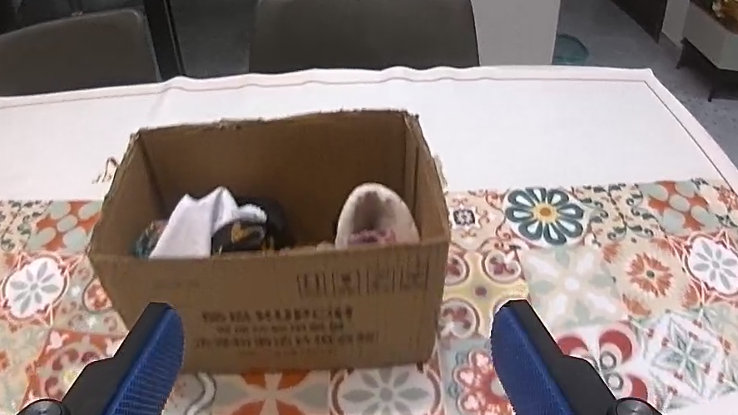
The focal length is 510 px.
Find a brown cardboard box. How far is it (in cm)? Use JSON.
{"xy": [312, 305], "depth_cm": 33.2}
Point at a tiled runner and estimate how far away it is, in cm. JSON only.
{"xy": [659, 283], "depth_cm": 43.4}
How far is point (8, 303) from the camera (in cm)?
46.0
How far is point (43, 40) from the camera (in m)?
0.829
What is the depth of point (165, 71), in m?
1.830
